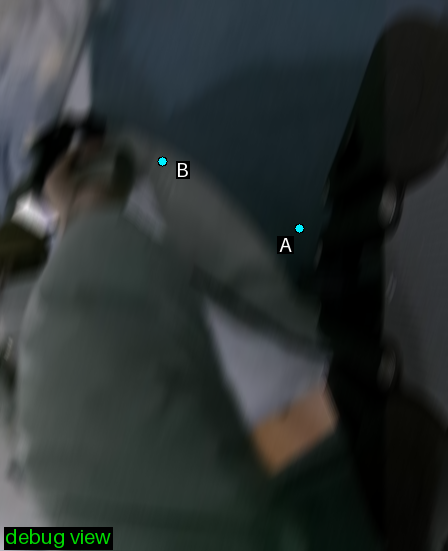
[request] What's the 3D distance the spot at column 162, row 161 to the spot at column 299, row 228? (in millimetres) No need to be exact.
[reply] 161
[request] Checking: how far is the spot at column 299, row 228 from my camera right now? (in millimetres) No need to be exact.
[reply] 178
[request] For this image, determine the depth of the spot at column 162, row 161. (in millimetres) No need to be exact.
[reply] 258
